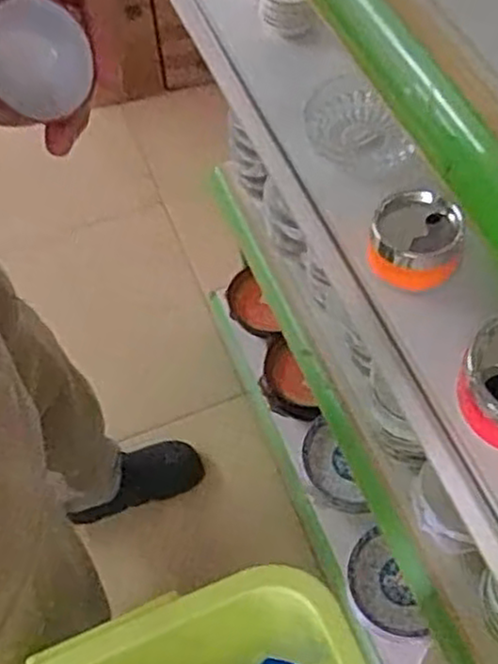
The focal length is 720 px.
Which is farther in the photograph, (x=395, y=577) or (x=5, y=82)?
(x=395, y=577)

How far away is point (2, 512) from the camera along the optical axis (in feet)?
1.741

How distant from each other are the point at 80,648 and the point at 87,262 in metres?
1.355

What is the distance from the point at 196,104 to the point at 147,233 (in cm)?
44.5

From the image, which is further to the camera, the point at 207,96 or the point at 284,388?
the point at 207,96

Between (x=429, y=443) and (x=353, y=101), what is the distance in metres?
0.411

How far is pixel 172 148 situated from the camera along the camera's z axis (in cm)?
190.4

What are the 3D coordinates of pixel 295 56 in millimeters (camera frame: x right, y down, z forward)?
(59, -331, 903)

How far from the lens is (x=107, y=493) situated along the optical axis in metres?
1.341

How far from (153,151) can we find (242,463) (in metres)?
0.876

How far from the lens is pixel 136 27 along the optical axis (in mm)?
2084

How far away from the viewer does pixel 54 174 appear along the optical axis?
1941mm

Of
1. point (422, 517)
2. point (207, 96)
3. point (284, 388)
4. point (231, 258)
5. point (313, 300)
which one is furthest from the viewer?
point (207, 96)

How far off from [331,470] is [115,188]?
1.013 m

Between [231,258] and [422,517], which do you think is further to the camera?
[231,258]

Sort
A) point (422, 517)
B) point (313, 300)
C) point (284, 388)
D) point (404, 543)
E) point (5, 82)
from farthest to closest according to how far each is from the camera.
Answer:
point (284, 388)
point (313, 300)
point (404, 543)
point (422, 517)
point (5, 82)

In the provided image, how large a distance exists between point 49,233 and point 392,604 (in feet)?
4.164

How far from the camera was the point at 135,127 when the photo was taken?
2.004 m

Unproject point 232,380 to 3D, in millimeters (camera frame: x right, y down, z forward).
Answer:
(-31, 111, 1585)

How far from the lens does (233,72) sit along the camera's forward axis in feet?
2.855

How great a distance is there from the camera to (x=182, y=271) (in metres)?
1.778

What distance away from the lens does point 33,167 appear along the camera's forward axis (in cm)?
194.2

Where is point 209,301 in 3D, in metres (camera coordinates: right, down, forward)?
(-0.086, -0.065, 1.695)
